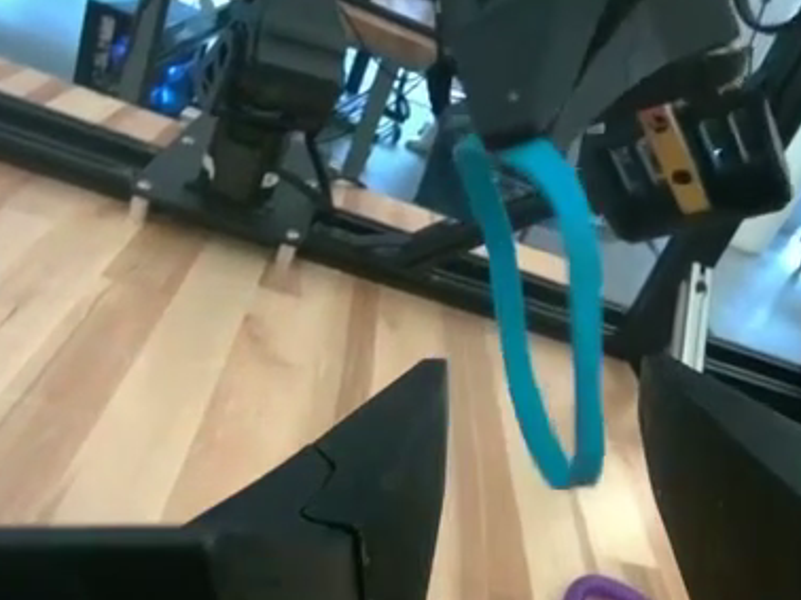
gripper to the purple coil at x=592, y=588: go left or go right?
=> right
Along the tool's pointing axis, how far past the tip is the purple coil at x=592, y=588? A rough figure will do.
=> 18 cm
